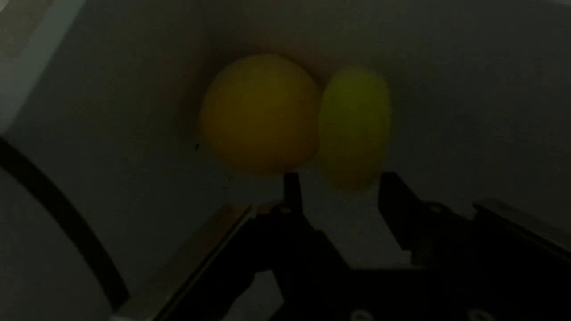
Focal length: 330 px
The physical width of the yellow-green maize comes out to 32 mm.
The estimated distance from the orange plushie near (261, 113) to the yellow-green maize near (354, 127) is 45 mm.
From the look of it, the orange plushie is 156 mm from the camera.
